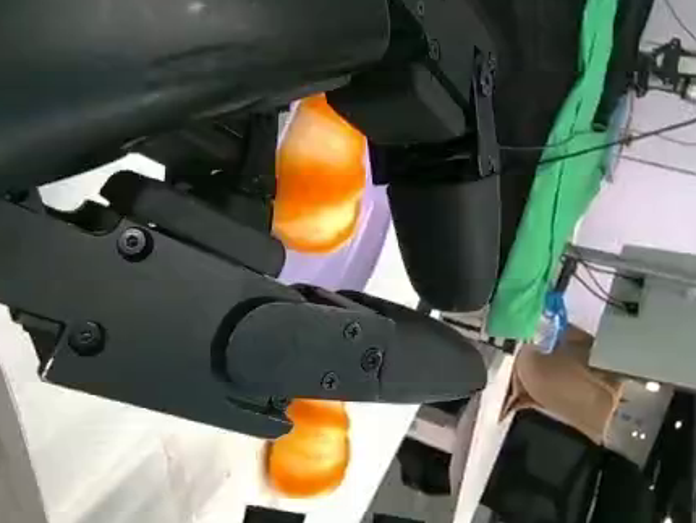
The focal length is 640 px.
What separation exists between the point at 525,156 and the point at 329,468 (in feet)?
1.941

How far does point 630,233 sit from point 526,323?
1.434 metres

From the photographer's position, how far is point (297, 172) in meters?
0.318

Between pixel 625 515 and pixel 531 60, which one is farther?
pixel 625 515

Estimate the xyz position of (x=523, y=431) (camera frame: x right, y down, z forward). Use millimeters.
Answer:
(622, 603, 2241)

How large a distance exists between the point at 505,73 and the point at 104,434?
2.365 ft

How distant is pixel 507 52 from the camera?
32.67 inches

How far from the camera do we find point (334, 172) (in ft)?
1.064

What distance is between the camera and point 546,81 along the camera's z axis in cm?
83.3

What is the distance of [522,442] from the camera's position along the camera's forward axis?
88.48 inches

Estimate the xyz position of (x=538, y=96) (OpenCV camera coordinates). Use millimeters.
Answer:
(260, -227, 846)

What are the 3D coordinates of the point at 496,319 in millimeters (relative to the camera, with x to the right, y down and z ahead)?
(246, 96, 1049)

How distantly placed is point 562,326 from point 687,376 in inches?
10.68

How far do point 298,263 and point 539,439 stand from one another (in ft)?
6.675

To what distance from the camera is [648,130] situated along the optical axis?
2067 mm

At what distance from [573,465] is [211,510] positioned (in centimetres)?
206.2

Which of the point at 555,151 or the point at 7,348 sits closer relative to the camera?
the point at 7,348

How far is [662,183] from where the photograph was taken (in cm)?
213.7

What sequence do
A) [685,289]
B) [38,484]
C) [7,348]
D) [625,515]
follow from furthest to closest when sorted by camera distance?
[625,515], [685,289], [38,484], [7,348]

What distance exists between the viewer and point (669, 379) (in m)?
1.268

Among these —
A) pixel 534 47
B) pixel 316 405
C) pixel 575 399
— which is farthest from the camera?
pixel 575 399

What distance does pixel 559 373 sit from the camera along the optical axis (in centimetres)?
134.7
